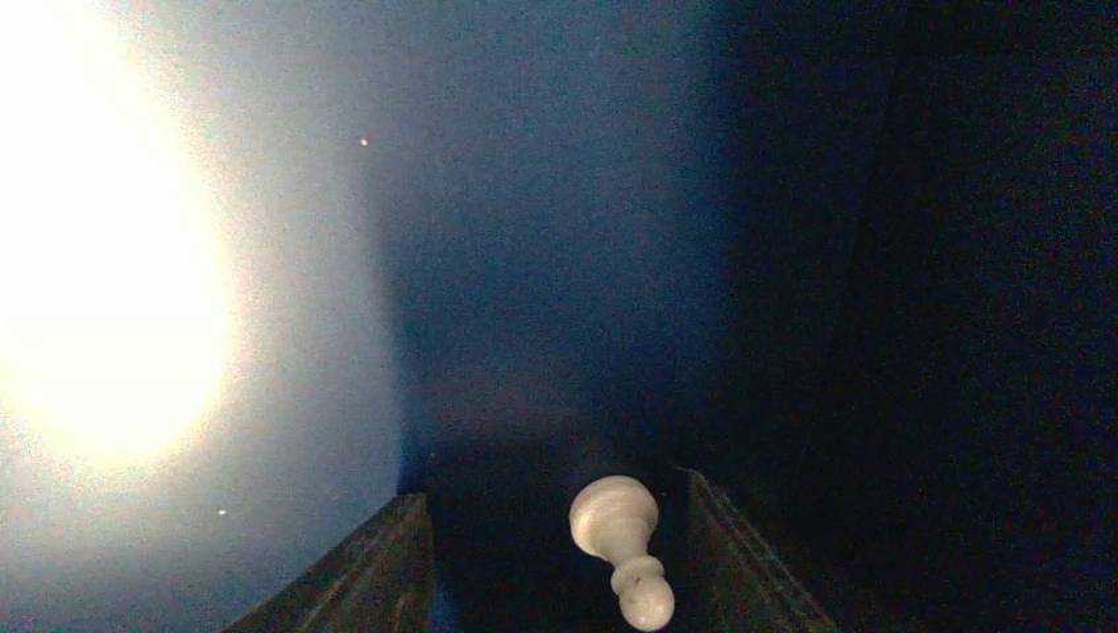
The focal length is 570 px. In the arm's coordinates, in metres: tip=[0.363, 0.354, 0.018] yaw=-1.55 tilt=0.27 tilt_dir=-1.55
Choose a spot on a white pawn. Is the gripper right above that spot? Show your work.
White pawn: at (615, 513)
Where the gripper would land: (572, 522)
Offset right in the image ~ 0.007 m
Offset up in the image ~ 0.003 m
Image right, in the arm's axes = (cos(yaw), sin(yaw)) = (cos(-1.55), sin(-1.55)) = (0.021, -1.000)
Image up, in the arm's axes = (-sin(yaw), cos(yaw)) = (1.000, 0.021)
Move = offset right * image right + offset up * image up = 0.007 * (0.021, -1.000) + 0.003 * (1.000, 0.021) = (0.003, -0.007) m
New position = tip + move = (0.363, 0.354) + (0.003, -0.007) = (0.366, 0.347) m
Distance to move = sqrt(0.003**2 + (-0.007)**2) = 0.008 m
Lined up (within 0.02 m)? 0.008 < 0.02, so yes
